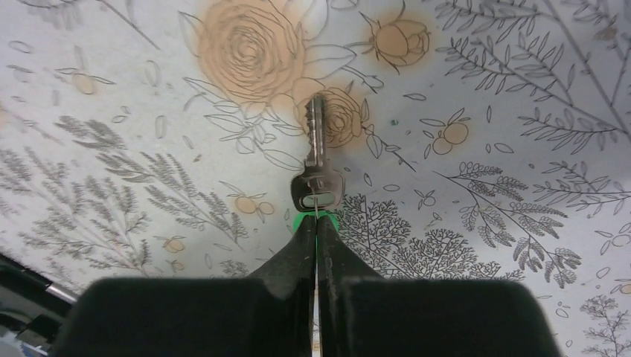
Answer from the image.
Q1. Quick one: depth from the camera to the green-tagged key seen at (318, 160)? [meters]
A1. 0.144 m

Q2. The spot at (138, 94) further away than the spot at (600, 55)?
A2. yes

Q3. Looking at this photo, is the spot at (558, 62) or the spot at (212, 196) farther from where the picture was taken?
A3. the spot at (212, 196)

